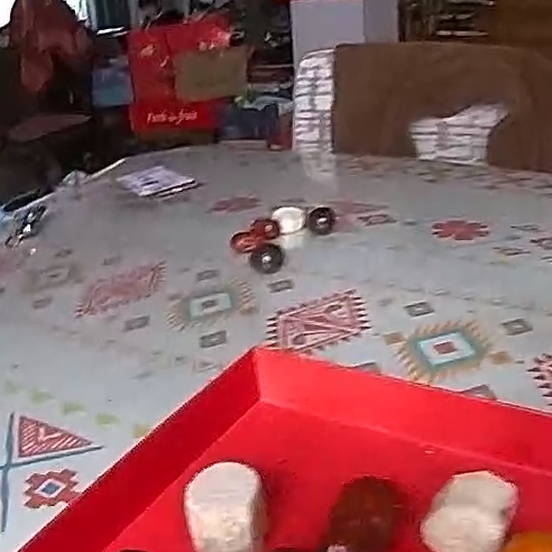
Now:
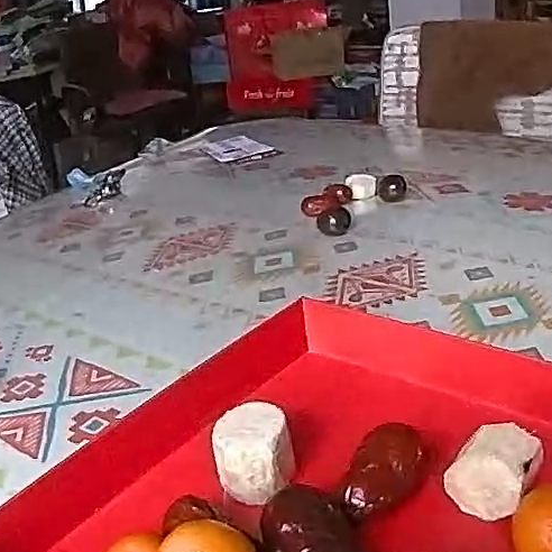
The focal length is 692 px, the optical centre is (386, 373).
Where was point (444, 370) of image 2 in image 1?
[410, 419]
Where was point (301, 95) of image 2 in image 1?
[204, 117]
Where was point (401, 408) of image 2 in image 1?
[371, 460]
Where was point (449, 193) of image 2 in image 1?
[376, 224]
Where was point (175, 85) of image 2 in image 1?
[77, 109]
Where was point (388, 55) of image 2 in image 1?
[301, 79]
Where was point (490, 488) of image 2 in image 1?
[469, 536]
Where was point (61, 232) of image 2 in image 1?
out of view
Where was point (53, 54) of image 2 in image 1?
out of view
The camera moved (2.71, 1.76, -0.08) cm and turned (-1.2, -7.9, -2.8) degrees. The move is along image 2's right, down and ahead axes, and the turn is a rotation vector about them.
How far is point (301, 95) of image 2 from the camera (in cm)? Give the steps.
Same point in image 1: (204, 117)
Lens distortion: too large to triangulate
Depth by eye ≈ 272.3 cm
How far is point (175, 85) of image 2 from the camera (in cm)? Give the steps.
Same point in image 1: (77, 109)
Lens distortion: too large to triangulate
Depth by eye ≈ 346.3 cm
